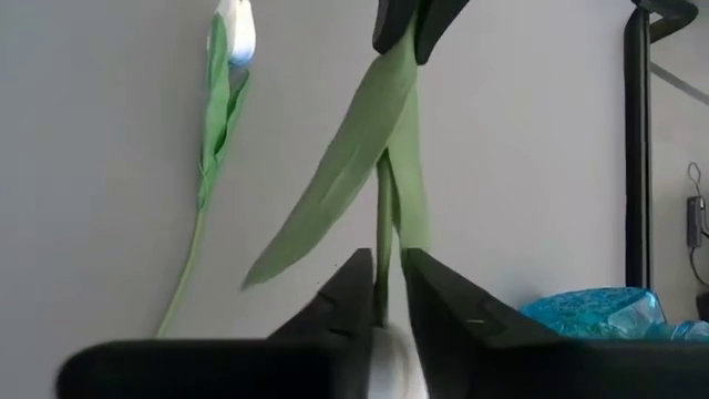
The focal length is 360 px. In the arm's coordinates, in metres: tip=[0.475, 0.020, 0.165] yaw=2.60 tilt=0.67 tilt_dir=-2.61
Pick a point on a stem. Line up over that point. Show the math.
Stem: pixel (191, 262)
Where the gripper would land: (290, 273)
Error right in the picture ≈ -0.066 m
Error up in the picture ≈ 0.006 m
Picture right, in the arm's axes = (cos(yaw), sin(yaw)) = (cos(2.60), sin(2.60)) = (-0.857, 0.516)
Picture up, in the arm's axes = (-sin(yaw), cos(yaw)) = (-0.516, -0.857)
Move = error right * picture right + error up * picture up = -0.066 * (-0.857, 0.516) + 0.006 * (-0.516, -0.857) = (0.053, -0.039) m
New position = tip + move = (0.475, 0.020) + (0.053, -0.039) = (0.528, -0.019) m
Length of the move = sqrt(0.053^2 + (-0.039)^2) = 0.066 m
Lined up already (within 0.02 m)? 0.066 >= 0.02, so no
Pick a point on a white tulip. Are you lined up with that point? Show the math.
White tulip: pixel (239, 29)
Where the gripper would land: (290, 273)
Error right in the picture ≈ -0.049 m
Error up in the picture ≈ 0.154 m
Picture right, in the arm's axes = (cos(yaw), sin(yaw)) = (cos(2.60), sin(2.60)) = (-0.857, 0.516)
Picture up, in the arm's axes = (-sin(yaw), cos(yaw)) = (-0.516, -0.857)
Move = error right * picture right + error up * picture up = -0.049 * (-0.857, 0.516) + 0.154 * (-0.516, -0.857) = (-0.037, -0.157) m
New position = tip + move = (0.475, 0.020) + (-0.037, -0.157) = (0.438, -0.137) m
Length of the move = sqrt((-0.037)^2 + (-0.157)^2) = 0.161 m
Lined up (within 0.02 m)? 0.161 >= 0.02, so no
